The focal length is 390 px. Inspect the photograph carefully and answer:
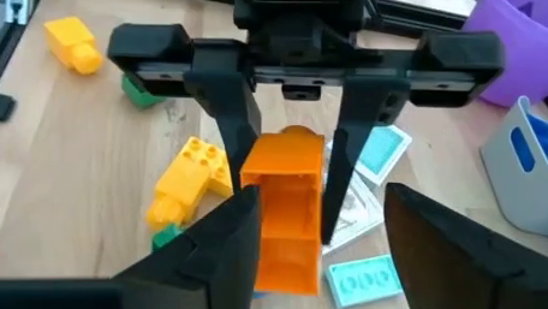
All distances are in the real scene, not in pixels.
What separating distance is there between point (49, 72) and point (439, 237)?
0.402 meters

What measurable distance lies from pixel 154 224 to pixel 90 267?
0.168 ft

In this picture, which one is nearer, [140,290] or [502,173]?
[140,290]

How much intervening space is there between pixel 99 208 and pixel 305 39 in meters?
0.229

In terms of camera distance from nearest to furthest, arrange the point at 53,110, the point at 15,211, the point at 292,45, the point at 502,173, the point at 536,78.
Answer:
the point at 292,45
the point at 15,211
the point at 53,110
the point at 502,173
the point at 536,78

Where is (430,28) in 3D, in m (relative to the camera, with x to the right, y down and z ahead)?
(0.253, -0.204, 0.608)

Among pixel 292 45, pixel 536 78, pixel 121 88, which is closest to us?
pixel 292 45

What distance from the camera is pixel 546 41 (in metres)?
0.440

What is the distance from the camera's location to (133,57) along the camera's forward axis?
17.9cm

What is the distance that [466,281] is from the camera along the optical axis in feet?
0.217

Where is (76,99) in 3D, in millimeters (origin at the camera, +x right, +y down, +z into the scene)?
(-185, -52, 366)

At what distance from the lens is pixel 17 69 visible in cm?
36.8

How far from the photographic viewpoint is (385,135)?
422mm

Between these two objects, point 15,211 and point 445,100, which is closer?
point 445,100

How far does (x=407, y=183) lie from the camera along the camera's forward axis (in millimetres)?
416

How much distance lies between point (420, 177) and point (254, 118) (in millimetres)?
292

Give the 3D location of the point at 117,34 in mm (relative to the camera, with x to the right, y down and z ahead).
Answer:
(-74, -57, 182)

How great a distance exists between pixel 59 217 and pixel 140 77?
0.521 feet

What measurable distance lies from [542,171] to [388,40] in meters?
0.297

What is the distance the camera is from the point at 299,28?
16.6 centimetres

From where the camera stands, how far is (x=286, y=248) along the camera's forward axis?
170mm

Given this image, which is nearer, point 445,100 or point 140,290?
point 140,290

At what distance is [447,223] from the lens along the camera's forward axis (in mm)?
78
